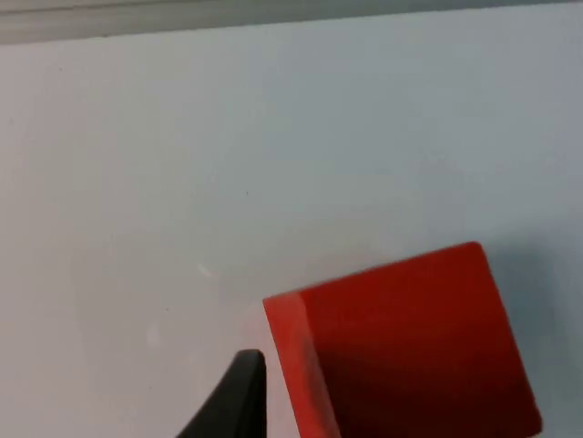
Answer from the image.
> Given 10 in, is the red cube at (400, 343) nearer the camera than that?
yes
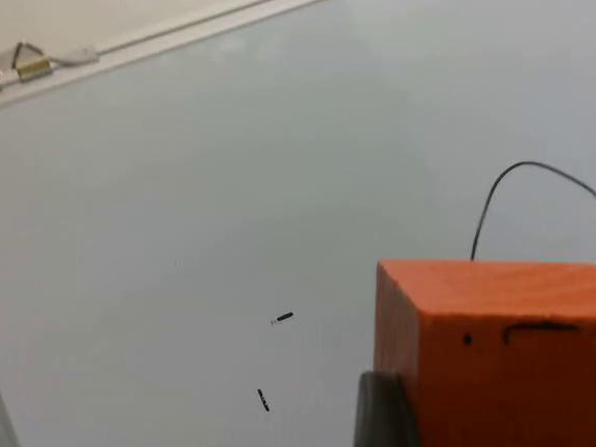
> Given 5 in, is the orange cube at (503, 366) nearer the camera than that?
yes
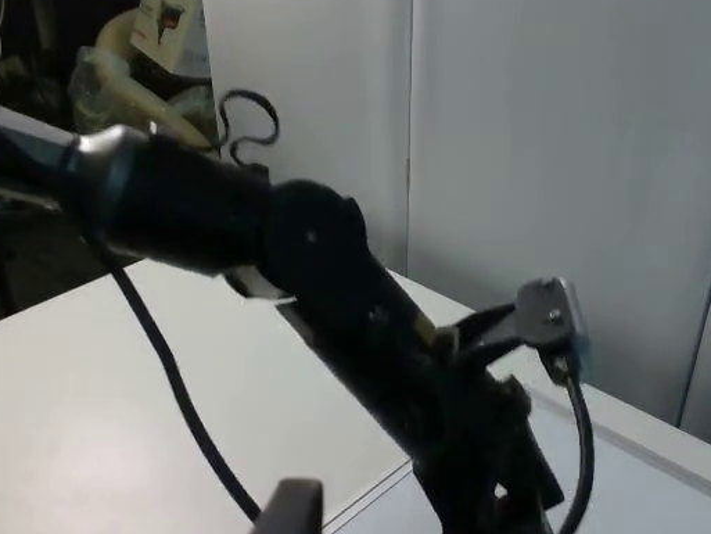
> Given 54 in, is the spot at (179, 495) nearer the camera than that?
yes
